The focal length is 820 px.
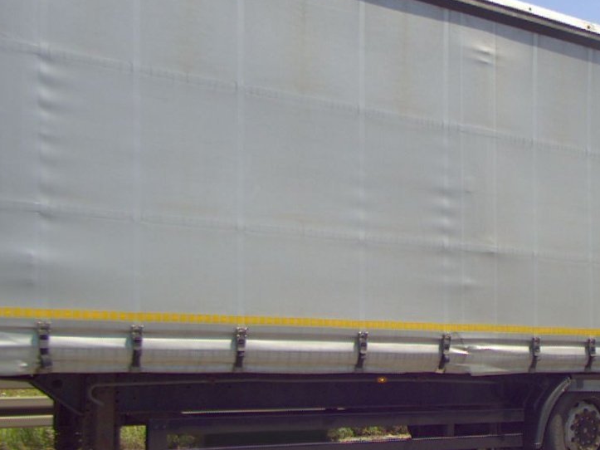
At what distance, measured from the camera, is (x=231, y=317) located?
5524 mm

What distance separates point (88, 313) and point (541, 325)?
358cm

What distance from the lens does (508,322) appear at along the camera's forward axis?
6433 mm

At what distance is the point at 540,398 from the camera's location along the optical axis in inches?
289

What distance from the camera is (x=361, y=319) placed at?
19.3 feet

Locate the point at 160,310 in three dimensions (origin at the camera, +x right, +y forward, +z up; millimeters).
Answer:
(-863, 5312, -532)

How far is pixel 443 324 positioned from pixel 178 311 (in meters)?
2.06

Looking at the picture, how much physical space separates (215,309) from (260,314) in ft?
0.99

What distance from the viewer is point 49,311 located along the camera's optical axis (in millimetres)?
5048

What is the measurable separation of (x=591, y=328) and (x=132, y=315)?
387cm

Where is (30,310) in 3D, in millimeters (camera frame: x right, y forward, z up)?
(-1557, 5025, -497)

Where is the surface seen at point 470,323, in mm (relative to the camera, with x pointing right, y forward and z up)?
(1338, 6271, -731)

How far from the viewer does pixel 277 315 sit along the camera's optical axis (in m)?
5.64

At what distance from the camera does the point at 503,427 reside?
880 centimetres

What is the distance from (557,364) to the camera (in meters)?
6.62

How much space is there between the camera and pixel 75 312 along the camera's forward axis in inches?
201
